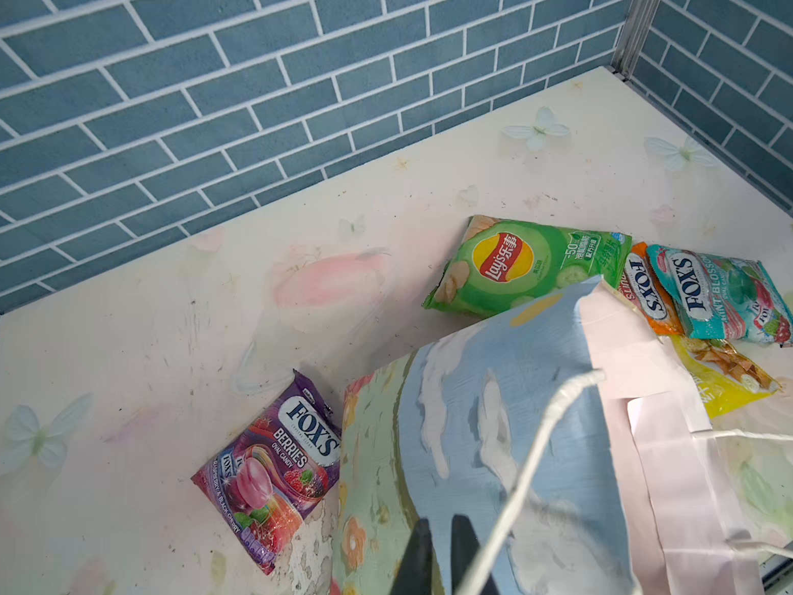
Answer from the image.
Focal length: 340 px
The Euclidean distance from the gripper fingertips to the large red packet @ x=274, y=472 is 33.7 centimetres.
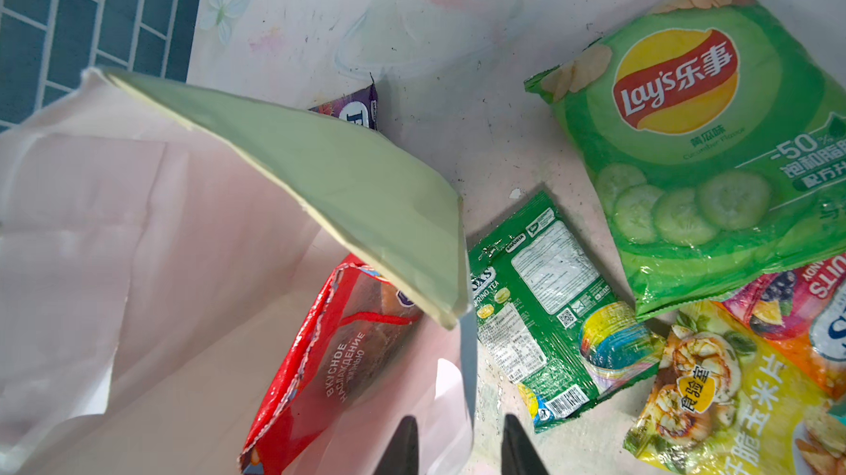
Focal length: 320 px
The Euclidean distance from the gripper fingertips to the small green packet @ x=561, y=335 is 20.6 centimetres.
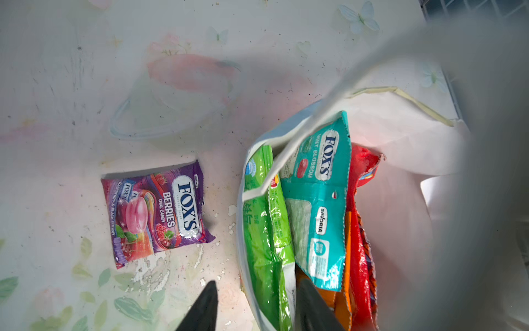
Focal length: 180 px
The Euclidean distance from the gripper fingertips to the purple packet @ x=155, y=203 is 26.2 centimetres.
